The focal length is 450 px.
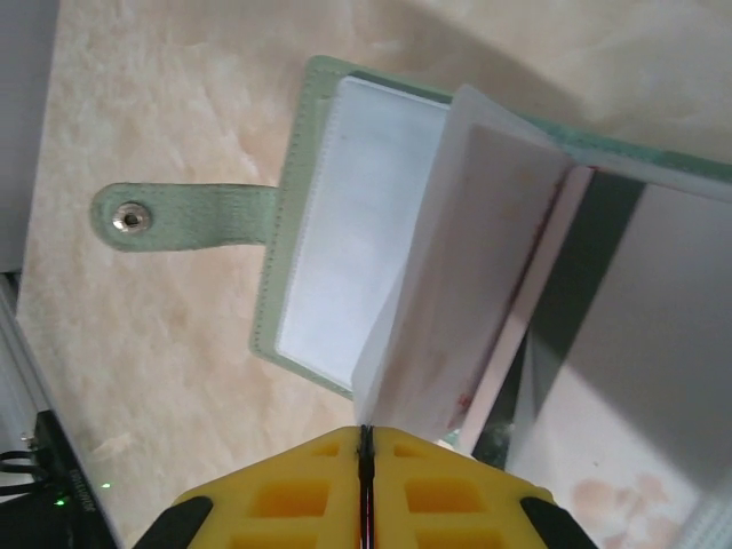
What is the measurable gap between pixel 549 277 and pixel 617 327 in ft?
0.066

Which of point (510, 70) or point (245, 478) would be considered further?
point (510, 70)

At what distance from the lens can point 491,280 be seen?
116 millimetres

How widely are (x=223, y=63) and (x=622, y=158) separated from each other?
0.631 feet

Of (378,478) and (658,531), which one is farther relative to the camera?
(658,531)

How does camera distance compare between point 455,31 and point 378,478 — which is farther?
point 455,31

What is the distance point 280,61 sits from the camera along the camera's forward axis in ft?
0.650

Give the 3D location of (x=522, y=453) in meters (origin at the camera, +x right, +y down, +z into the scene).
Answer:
(0.044, 0.049, 0.125)

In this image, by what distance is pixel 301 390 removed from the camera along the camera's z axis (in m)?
0.199

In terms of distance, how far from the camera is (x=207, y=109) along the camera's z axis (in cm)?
23.5

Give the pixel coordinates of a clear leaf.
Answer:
(458,263)

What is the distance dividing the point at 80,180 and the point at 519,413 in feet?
1.193

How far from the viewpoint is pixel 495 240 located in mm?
111

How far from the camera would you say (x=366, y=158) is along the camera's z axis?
0.424 ft

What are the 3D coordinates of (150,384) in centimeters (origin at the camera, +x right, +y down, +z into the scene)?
(-13.9, 6.8, 28.8)

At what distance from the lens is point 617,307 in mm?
110

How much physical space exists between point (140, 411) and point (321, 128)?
0.831ft

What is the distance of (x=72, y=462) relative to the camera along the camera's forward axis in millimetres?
374
